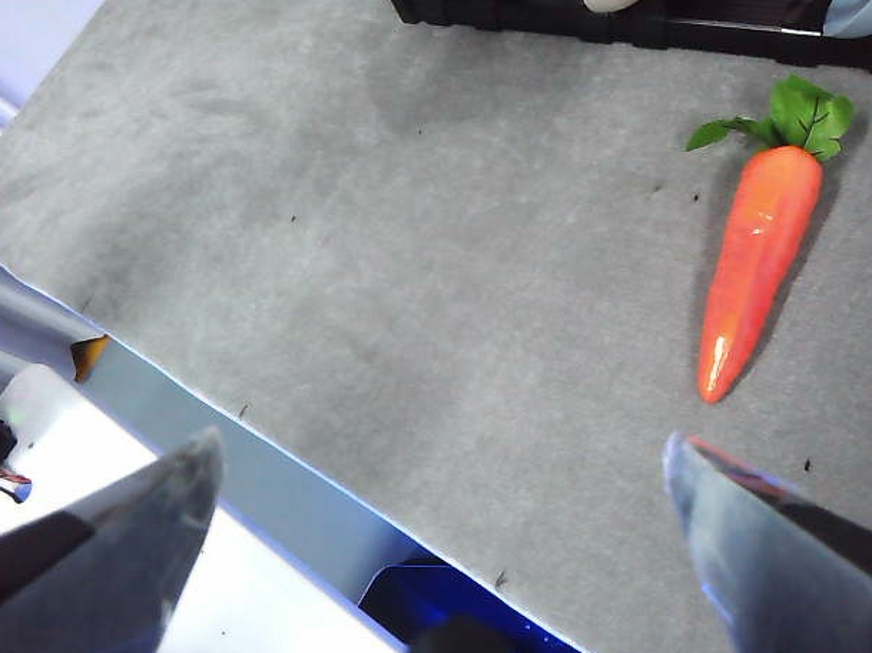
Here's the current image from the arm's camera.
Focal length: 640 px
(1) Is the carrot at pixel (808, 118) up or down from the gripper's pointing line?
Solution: up
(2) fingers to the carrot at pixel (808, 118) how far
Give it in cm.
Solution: 32.1 centimetres
